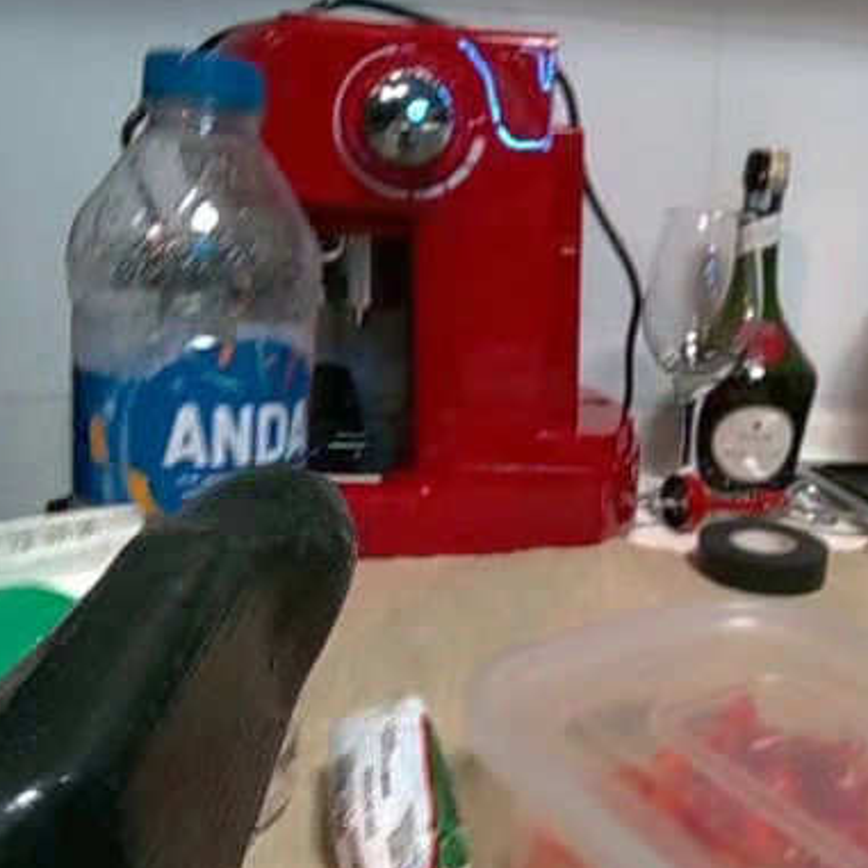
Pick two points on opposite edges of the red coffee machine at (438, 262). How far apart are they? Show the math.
Real size ≈ 27.9 cm
Endpoints: (385, 23), (502, 550)
Size in pixels = √((502 - 385)² + (550 - 23)²) = 540 px
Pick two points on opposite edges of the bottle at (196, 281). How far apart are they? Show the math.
Real size ≈ 6.1 cm
Endpoints: (69, 281), (320, 281)
Size in pixels = 320 - 69 = 251 px
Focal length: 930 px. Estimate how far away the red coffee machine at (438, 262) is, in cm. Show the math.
Distance from the camera = focal length × real size / size in pixels = 930 × 27.9 / 540 = 48.0 cm
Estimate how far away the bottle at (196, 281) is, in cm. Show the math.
Distance from the camera = focal length × real size / size in pixels = 930 × 6.1 / 251 = 22.6 cm
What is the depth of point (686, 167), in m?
0.71
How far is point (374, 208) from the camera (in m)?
0.48
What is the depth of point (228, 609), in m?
0.07
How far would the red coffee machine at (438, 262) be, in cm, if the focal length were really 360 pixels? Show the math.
Distance from the camera = focal length × real size / size in pixels = 360 × 27.9 / 540 = 18.6 cm
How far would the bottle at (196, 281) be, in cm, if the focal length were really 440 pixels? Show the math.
Distance from the camera = focal length × real size / size in pixels = 440 × 6.1 / 251 = 10.7 cm
